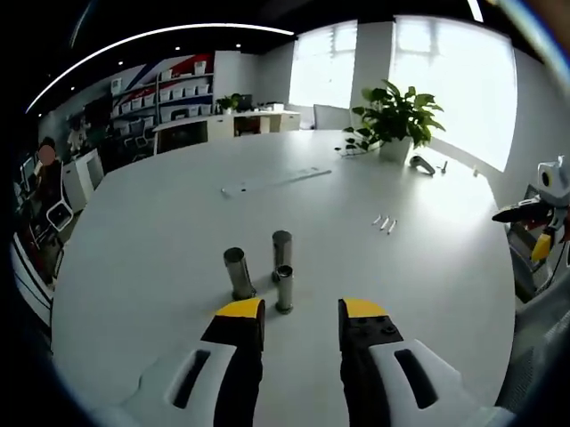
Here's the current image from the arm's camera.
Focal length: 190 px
the surface at (x=227, y=102) distance from viewpoint: 246 centimeters
the surface at (x=304, y=81) z distance from camera: 311 centimeters
estimated depth of the surface at (x=198, y=287): 19 centimeters
depth reading for the surface at (x=442, y=320): 16 centimeters
range the surface at (x=250, y=69) to the surface at (x=198, y=287): 567 centimeters
farther from lens, the surface at (x=420, y=301) or the surface at (x=250, y=69): the surface at (x=250, y=69)
measured depth of the surface at (x=282, y=290): 15 centimeters
